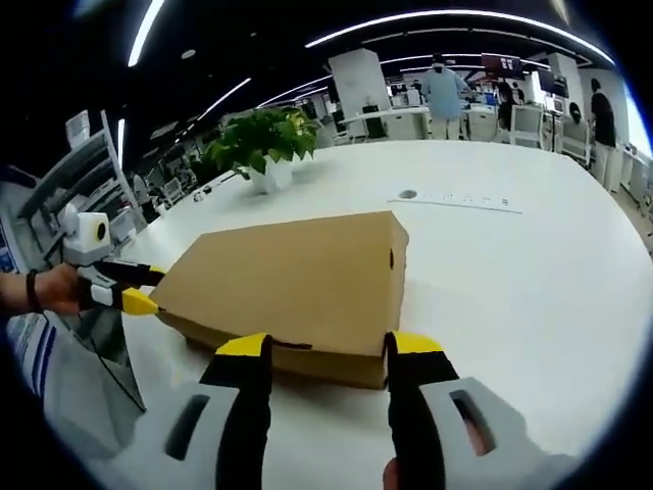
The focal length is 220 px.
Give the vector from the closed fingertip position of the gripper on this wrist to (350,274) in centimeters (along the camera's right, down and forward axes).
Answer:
(0.5, -3.3, 1.9)

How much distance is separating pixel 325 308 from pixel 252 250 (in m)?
0.11

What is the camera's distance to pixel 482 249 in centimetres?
24.4

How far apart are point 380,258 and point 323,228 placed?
0.07 metres

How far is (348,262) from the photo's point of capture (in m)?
0.15

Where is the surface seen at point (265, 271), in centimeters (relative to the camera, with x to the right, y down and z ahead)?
(-5.2, 2.5, 17.5)

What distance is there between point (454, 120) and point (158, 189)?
6159 mm

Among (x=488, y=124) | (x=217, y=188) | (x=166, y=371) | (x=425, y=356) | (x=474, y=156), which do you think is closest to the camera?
(x=425, y=356)

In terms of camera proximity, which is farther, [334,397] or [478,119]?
[478,119]

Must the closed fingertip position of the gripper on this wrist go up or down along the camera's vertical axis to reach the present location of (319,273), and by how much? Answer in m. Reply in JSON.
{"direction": "up", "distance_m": 0.033}

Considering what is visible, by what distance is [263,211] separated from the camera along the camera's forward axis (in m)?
0.57

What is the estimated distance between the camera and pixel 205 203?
92.9 cm

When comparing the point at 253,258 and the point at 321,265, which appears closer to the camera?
the point at 321,265

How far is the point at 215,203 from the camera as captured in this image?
84.5cm

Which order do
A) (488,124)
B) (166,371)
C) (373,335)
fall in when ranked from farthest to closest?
(488,124)
(166,371)
(373,335)

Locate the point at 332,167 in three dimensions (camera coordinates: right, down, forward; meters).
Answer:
(0.017, -0.261, 0.733)

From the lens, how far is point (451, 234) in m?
0.29

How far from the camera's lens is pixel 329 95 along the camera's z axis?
15.658 ft

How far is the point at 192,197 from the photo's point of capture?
4.227 feet

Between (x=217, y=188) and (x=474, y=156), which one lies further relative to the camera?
(x=217, y=188)

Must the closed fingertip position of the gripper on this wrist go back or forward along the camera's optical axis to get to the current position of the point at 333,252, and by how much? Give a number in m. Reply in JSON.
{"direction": "forward", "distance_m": 0.042}

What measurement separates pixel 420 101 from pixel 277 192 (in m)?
4.94

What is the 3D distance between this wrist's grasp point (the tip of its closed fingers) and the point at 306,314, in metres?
0.03

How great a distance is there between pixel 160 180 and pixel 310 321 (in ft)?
20.57

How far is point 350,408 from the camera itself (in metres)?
0.14

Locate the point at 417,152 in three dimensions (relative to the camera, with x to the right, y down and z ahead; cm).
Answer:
(31.5, -31.0, 65.8)

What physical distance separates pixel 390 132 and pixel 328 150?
7.333 feet
